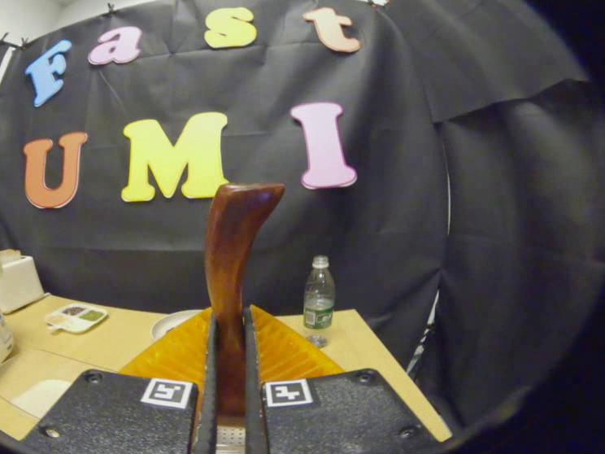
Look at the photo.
[request] What is the distance between the camera and the spot at pixel [420, 262] in cm? Reply in plain English.
[reply] The camera sees the spot at pixel [420, 262] at a depth of 85.0 cm.
[request] Answer this for the image: the spot at pixel [307, 122] closer to the camera than the bottle seen at [318, 299]? Reply YES or NO.
[reply] NO
[request] What's the camera's distance to the spot at pixel [204, 393] in cm? Reply in plain English.
[reply] The spot at pixel [204, 393] lies at roughly 6.3 cm from the camera.
[request] How much distance lies between the spot at pixel [204, 393] and the bottle seen at [318, 299], point to point in cm? Reply in plain English.
[reply] The distance of the spot at pixel [204, 393] from the bottle seen at [318, 299] is about 43.9 cm.
[request] Give me the range from the camera to the spot at pixel [308, 119]. (in cm) Reply in plain English.
[reply] From where the picture was taken, the spot at pixel [308, 119] is about 74.1 cm away.
[request] Tell me the distance from the viewpoint to the spot at pixel [23, 184]. (in cm) Reply in plain English.
[reply] The distance from the camera to the spot at pixel [23, 184] is 52.1 cm.
[request] Estimate depth: the spot at pixel [364, 220]. (in cm) Reply in plain English.
[reply] The estimated depth of the spot at pixel [364, 220] from the camera is 81.0 cm.
[request] Depth estimate for the spot at pixel [352, 290], please. (in cm) Reply in plain English.
[reply] The spot at pixel [352, 290] lies at roughly 83.1 cm from the camera.
